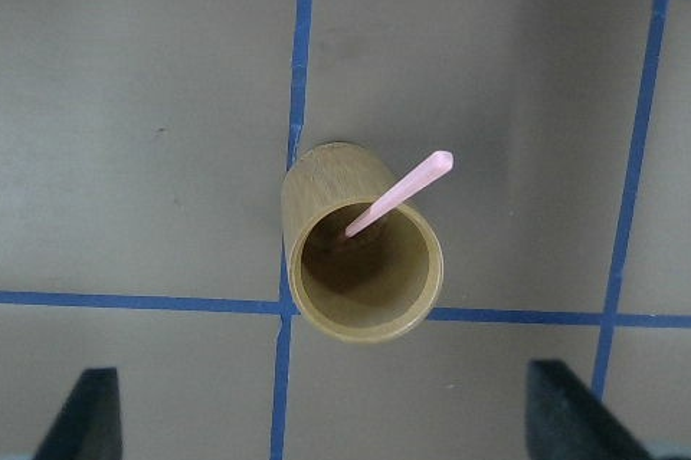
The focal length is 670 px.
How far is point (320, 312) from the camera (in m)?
0.352
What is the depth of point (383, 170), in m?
0.416
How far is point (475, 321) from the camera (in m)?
0.487
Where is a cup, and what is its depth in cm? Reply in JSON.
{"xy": [363, 288], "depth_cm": 40.4}
